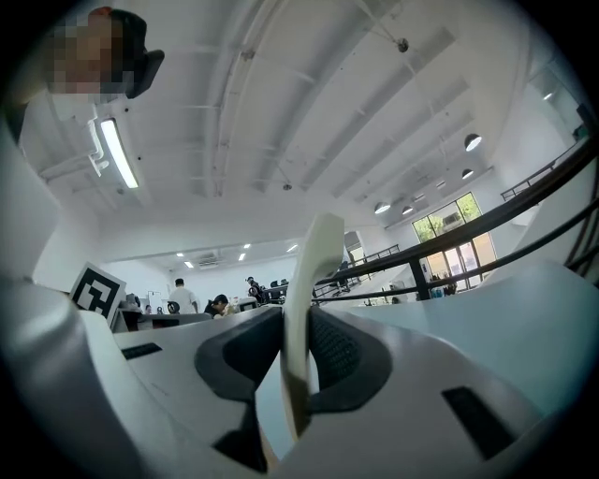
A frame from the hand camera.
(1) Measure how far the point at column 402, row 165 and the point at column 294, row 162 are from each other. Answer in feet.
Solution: 12.1 ft
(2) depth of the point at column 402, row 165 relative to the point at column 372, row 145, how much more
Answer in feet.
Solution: 2.1 ft
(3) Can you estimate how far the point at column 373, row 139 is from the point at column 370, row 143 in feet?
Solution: 0.5 ft
